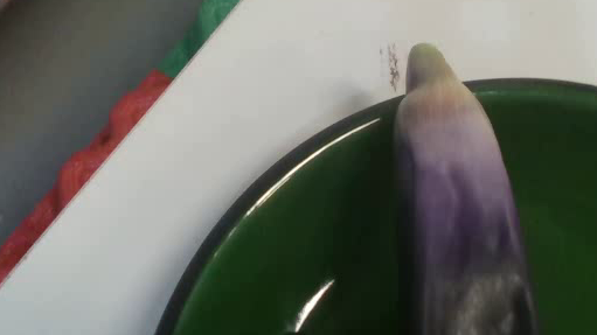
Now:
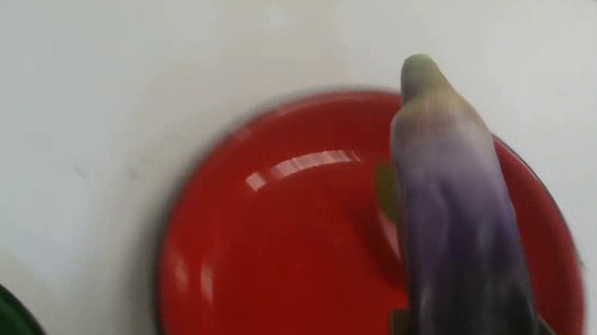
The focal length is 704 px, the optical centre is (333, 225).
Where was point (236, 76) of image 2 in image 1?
out of view
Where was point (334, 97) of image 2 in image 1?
out of view
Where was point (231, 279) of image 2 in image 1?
out of view
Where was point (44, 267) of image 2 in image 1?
out of view
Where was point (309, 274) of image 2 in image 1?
out of view
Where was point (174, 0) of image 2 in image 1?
out of view
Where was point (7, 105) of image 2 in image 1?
out of view
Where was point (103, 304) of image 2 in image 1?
out of view
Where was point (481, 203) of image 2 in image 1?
moved
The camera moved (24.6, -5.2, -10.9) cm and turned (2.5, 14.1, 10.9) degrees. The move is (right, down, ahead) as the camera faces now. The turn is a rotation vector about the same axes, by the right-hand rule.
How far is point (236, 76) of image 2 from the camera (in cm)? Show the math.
In image 1: out of view, so can't triangulate
Depth ≈ 45.9 cm
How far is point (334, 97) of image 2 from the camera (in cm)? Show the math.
In image 1: out of view, so can't triangulate
Depth ≈ 43.6 cm
